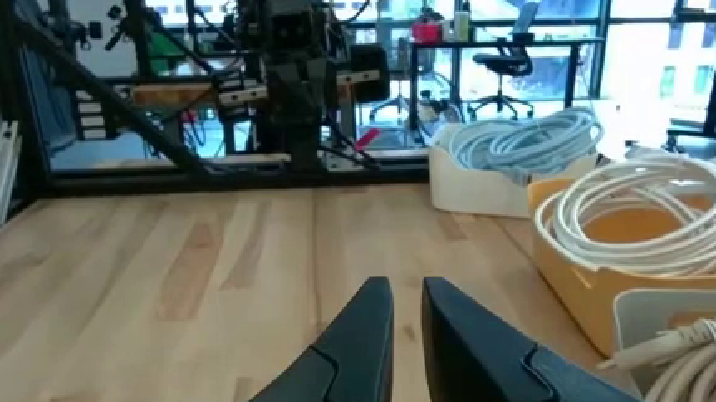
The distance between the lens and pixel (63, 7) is 178.2 cm.
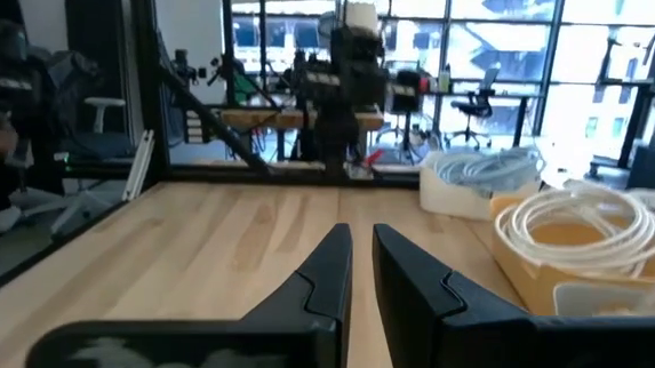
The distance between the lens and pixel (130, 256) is 48.7 cm.
